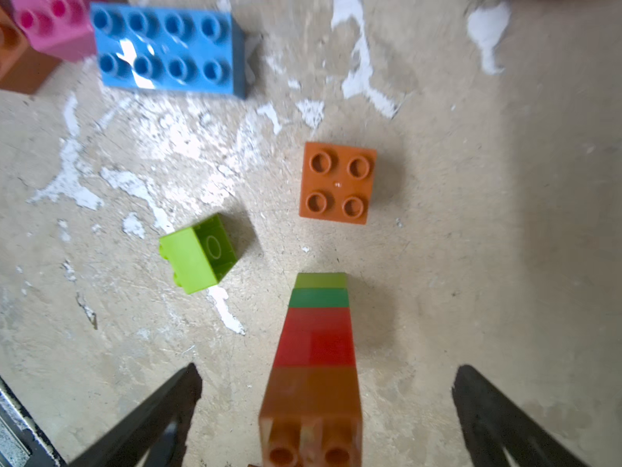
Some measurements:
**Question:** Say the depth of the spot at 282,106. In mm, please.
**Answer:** Close to 145 mm.

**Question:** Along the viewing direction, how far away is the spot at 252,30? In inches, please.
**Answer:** 5 in from the camera.

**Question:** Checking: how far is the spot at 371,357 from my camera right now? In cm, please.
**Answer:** 19 cm.

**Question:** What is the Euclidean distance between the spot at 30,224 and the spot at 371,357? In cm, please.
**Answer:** Close to 24 cm.

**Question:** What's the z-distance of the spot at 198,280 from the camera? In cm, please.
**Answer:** Maybe 14 cm.

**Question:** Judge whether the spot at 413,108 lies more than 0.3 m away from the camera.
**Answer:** No

